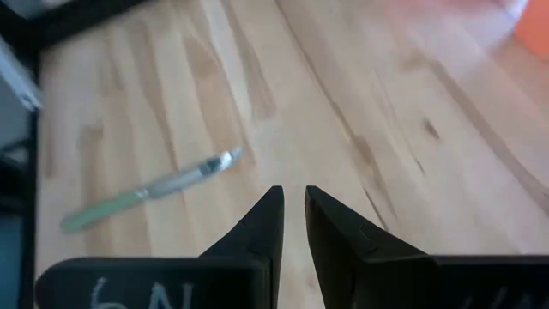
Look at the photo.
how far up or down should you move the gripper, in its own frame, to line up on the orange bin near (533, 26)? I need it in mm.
The gripper's vertical error to the orange bin near (533, 26), expressed in its own frame, is 76 mm up.

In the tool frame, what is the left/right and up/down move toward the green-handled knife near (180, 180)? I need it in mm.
The gripper should go 112 mm left and 80 mm down.

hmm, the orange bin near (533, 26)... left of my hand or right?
Right, no doubt.

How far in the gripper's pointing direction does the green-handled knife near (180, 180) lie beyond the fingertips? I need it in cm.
18.3 cm along the approach axis.

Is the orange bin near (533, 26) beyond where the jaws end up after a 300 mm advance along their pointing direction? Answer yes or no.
No.

